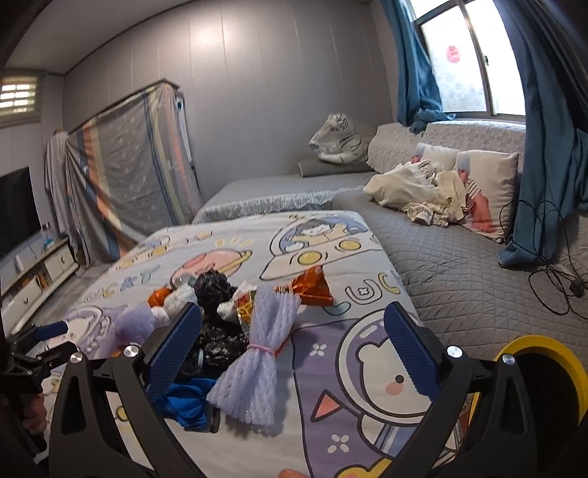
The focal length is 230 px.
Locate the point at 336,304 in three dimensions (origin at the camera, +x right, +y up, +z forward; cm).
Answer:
(5.8, -8.9, 29.7)

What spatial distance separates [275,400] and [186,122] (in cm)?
258.5

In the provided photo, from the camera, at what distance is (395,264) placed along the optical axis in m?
0.656

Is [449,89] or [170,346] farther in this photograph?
[449,89]

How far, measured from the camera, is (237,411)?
14.6cm

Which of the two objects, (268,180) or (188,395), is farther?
(268,180)

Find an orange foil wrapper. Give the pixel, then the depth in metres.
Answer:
(312, 286), 0.266 metres

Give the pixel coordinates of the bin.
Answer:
(544, 367)

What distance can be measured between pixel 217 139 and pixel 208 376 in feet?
7.855

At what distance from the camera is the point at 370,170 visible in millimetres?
2069

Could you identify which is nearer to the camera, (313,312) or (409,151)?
(313,312)

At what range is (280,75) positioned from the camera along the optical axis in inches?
75.42

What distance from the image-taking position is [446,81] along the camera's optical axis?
1.239 m

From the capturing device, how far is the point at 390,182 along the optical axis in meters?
0.968

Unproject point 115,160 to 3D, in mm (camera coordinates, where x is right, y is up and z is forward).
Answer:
(-1724, 760, 1579)

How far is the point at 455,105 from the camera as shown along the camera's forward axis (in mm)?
1276

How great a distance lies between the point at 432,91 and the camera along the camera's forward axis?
133.5 cm

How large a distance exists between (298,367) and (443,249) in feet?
2.075

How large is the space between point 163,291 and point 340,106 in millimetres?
2431
